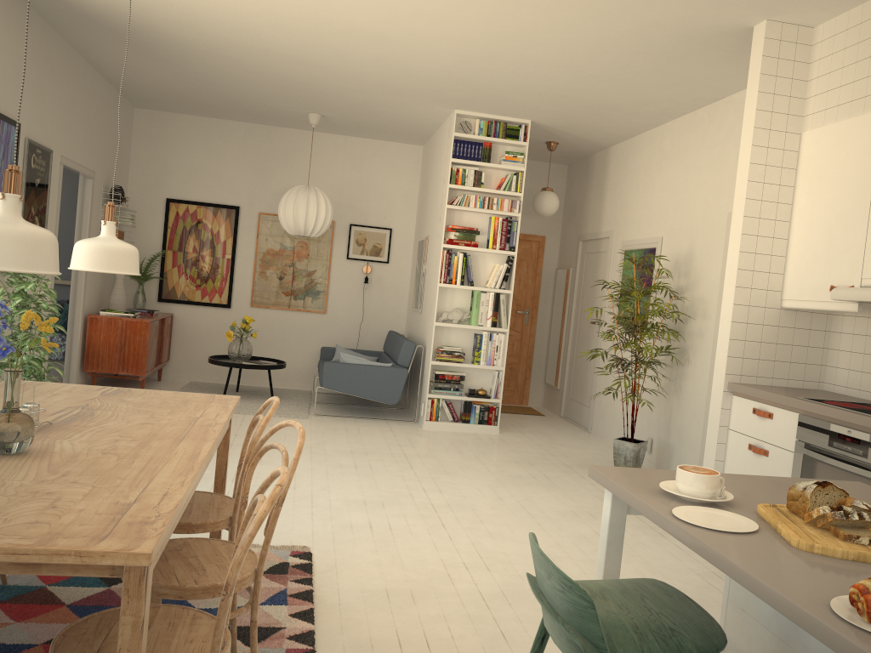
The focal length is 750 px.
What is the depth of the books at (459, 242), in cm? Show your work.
Edge pixels: (445, 241), (478, 244)
Physical size ≈ 30.7 cm
Size in pixels = sqrt((478 - 445)^2 + (244 - 241)^2) = 33 px
Depth = focal length * physical size / size in pixels = 750 * 30.7 / 33 = 697.7 cm
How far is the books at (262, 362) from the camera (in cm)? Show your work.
Edge pixels: (242, 363), (277, 363)
Physical size ≈ 34.7 cm
Size in pixels = 277 - 242 = 35 px
Depth = focal length * physical size / size in pixels = 750 * 34.7 / 35 = 743.6 cm
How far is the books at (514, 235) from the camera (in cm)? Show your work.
Edge pixels: (516, 219), (511, 251)
Physical size ≈ 30.3 cm
Size in pixels = sqrt((516 - 511)^2 + (251 - 219)^2) = 32 px
Depth = focal length * physical size / size in pixels = 750 * 30.3 / 32 = 710.2 cm
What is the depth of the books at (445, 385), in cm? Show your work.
Edge pixels: (431, 384), (463, 386)
Physical size ≈ 30.0 cm
Size in pixels = sqrt((463 - 431)^2 + (386 - 384)^2) = 32 px
Depth = focal length * physical size / size in pixels = 750 * 30.0 / 32 = 703.1 cm
